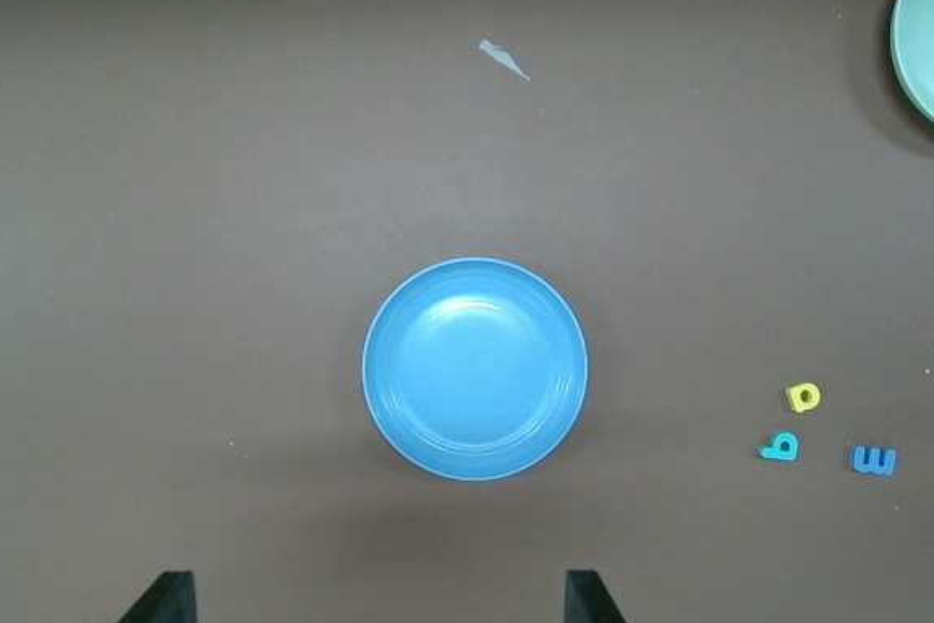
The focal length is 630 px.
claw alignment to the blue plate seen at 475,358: 2.3 in right, 0.7 in up.
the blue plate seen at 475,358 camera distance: 22.4 in.
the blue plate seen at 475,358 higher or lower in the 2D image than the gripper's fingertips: Higher.
